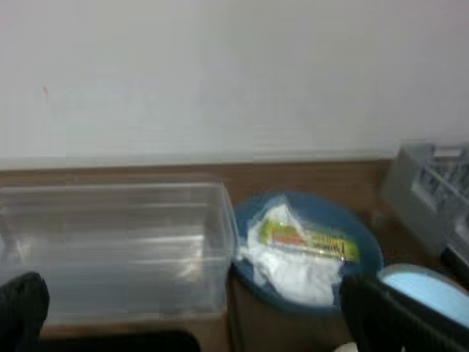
gap between jaw tips and the dark blue plate at column 318, row 210?
=> The gap is 44 centimetres.
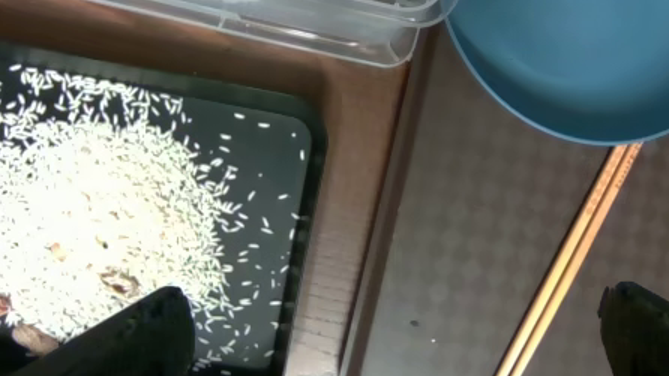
gap between jaw tips and the blue round plate at column 602, row 20?
=> The gap is 30 centimetres.
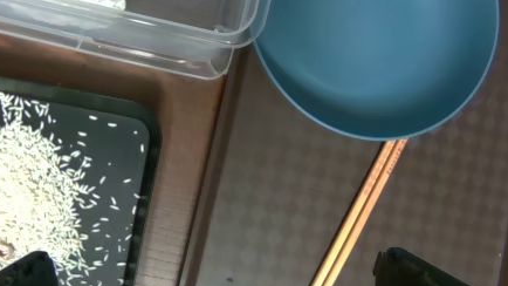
gap between jaw tips and the blue round plate at column 376, row 45?
=> The gap is 30 centimetres.
